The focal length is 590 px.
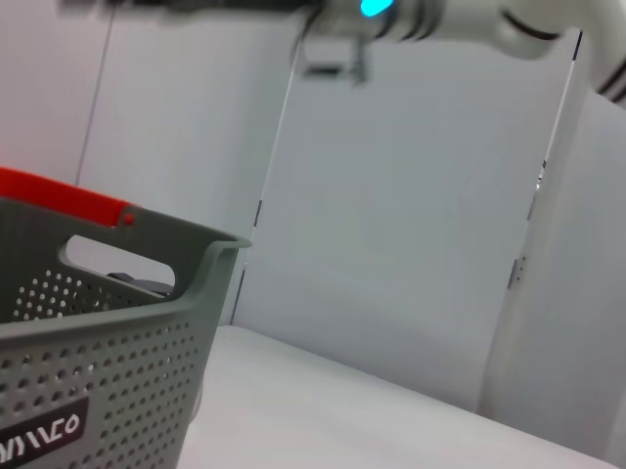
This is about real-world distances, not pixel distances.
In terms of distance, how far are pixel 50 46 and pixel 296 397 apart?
45.8 centimetres

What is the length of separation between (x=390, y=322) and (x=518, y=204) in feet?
0.83

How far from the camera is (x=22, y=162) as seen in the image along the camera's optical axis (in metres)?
0.55

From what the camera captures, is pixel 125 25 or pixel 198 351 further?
pixel 125 25

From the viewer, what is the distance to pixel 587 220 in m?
0.83

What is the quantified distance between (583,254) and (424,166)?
0.25 metres

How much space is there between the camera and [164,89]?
2.314ft

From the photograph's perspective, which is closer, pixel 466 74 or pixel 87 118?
pixel 87 118

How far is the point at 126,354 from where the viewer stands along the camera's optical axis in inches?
12.35

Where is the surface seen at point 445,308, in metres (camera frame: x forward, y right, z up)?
(0.874, 0.203, -0.103)

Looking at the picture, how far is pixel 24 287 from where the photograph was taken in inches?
19.79

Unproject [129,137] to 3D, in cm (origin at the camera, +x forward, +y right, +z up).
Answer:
(66.8, -19.8, 11.3)

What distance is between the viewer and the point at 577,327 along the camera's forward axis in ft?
2.76

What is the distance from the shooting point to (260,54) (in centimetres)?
88.4

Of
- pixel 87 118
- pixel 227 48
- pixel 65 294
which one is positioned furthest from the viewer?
pixel 227 48

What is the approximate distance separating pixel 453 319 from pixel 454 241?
0.11 metres

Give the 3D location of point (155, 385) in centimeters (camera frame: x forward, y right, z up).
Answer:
(35.1, -8.9, -8.6)

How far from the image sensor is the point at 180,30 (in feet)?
2.32

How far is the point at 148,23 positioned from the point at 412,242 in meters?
0.47

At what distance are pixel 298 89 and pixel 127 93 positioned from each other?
1.175 ft

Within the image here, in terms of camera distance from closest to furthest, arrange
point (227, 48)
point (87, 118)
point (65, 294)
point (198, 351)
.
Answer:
point (198, 351)
point (65, 294)
point (87, 118)
point (227, 48)

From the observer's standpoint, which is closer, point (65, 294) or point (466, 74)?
point (65, 294)

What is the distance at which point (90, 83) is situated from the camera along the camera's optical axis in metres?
0.60
